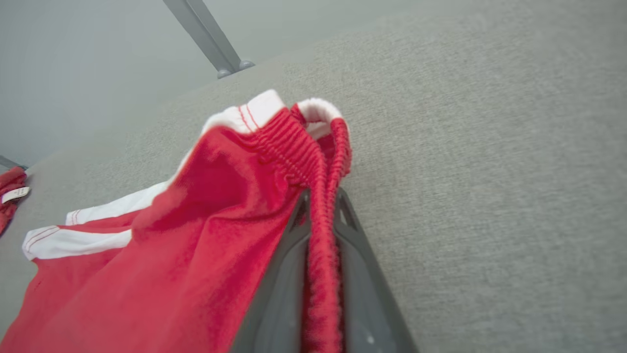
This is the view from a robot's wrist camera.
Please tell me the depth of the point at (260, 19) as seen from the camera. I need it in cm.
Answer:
51.9
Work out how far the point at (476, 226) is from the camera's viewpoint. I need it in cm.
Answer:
12.3
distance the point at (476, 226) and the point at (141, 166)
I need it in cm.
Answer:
30.3
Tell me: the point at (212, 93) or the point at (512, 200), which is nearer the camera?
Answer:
point at (512, 200)
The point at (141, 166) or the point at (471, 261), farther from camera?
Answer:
point at (141, 166)
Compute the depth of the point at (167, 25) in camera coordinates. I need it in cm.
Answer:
52.1
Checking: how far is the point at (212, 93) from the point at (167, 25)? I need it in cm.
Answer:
37.4
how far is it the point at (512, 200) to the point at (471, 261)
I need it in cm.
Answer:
3.9
